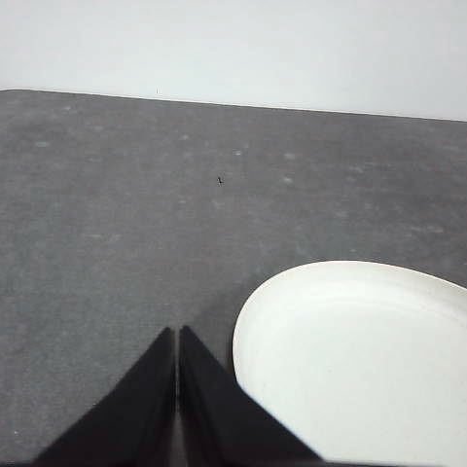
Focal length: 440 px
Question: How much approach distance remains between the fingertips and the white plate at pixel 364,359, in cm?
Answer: 12.7 cm.

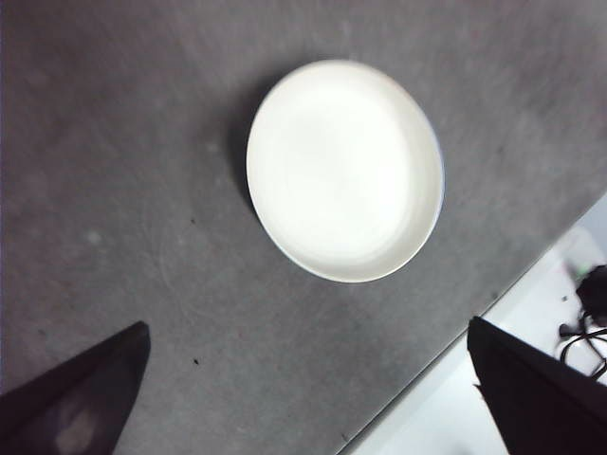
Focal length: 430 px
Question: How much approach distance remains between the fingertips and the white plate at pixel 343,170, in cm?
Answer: 31.4 cm.

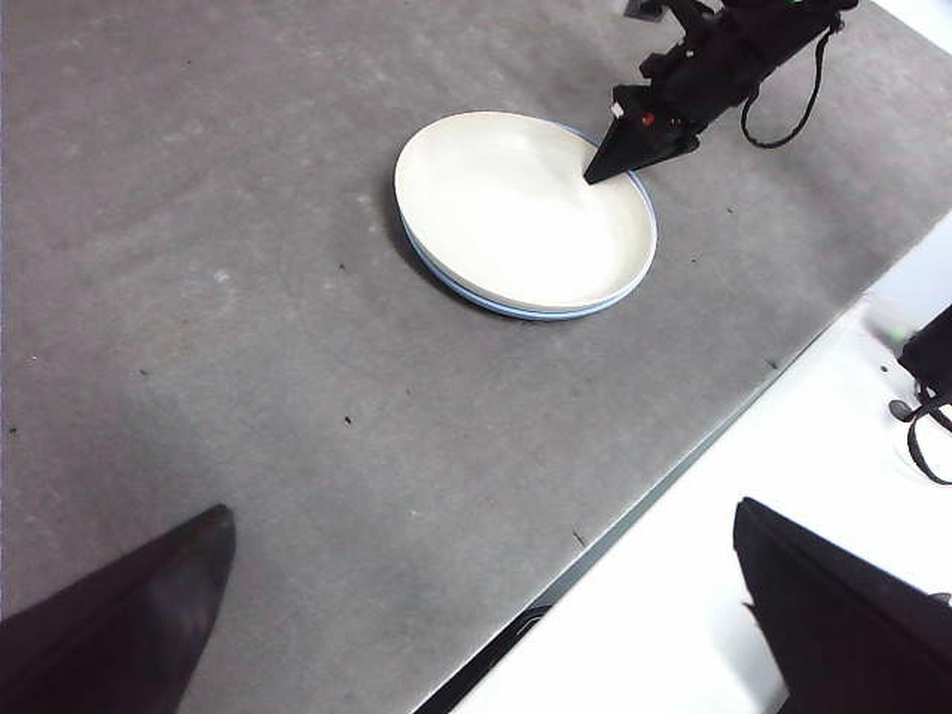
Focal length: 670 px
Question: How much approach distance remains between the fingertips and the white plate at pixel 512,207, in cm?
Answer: 43.7 cm.

